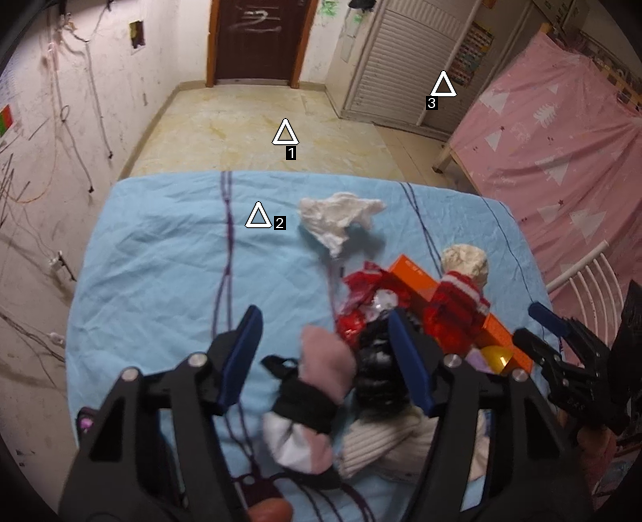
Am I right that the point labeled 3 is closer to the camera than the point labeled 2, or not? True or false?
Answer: false
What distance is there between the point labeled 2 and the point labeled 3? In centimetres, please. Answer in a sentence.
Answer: Between the point labeled 2 and the point labeled 3, the distance is 229.6 centimeters.
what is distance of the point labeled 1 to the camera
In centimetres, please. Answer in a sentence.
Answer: From the viewpoint of this photo, the point labeled 1 is 156.3 centimeters away.
